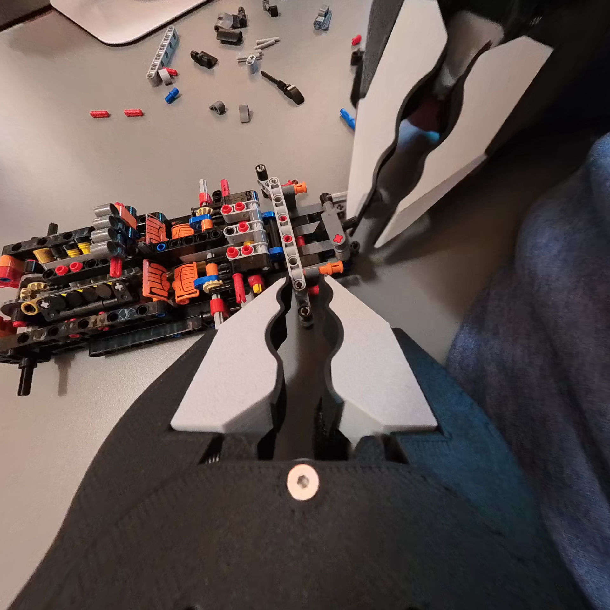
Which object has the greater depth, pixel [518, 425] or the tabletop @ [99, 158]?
From the camera's viewpoint, the farther of pixel [518, 425] and the tabletop @ [99, 158] is the tabletop @ [99, 158].
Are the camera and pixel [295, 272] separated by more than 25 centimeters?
No
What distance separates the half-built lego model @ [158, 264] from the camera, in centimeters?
From where the picture was taken, the half-built lego model @ [158, 264] is about 15.2 centimeters away.
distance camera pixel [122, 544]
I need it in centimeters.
From the lens, pixel [122, 544] is about 4.2 centimeters away.
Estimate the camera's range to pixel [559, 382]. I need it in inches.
The range from the camera to pixel [559, 382] is 4.1 inches.
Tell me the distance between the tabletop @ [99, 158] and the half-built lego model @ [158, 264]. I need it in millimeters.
The direct distance between the tabletop @ [99, 158] and the half-built lego model @ [158, 264] works out to 154 millimeters.
